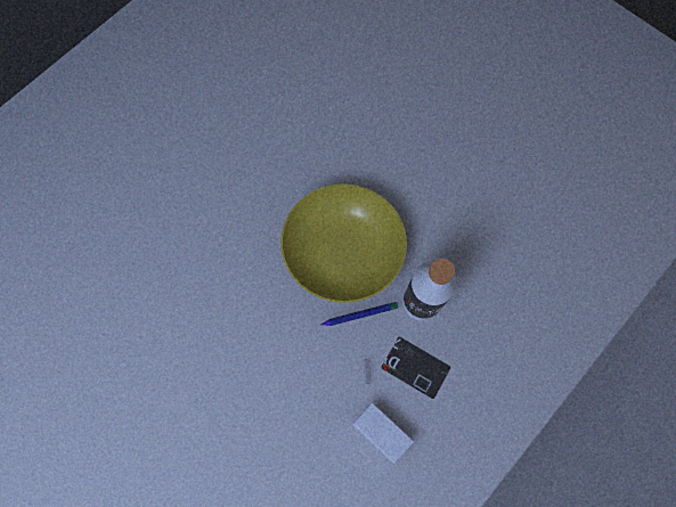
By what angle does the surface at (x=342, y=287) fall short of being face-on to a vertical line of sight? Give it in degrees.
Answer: 33
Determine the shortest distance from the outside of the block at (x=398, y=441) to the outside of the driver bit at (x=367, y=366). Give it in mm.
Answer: 27
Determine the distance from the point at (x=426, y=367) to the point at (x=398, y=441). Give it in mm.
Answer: 117
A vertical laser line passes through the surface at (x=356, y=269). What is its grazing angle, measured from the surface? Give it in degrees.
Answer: 89
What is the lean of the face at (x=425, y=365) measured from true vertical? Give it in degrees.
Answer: 90
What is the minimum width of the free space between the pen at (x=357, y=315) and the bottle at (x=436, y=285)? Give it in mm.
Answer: 9
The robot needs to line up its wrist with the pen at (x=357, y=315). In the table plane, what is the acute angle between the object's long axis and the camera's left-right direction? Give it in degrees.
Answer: 15
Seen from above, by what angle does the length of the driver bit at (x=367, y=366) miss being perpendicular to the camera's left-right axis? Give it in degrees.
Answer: 8
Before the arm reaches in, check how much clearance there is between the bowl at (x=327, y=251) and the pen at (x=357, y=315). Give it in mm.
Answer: 24
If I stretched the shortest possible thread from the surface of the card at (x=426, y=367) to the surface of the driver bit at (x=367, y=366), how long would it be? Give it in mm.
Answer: 16
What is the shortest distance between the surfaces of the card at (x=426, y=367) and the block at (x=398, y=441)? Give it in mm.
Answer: 51
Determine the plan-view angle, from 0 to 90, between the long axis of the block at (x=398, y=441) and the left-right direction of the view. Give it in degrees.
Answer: 42
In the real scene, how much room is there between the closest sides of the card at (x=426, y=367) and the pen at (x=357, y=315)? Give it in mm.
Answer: 40
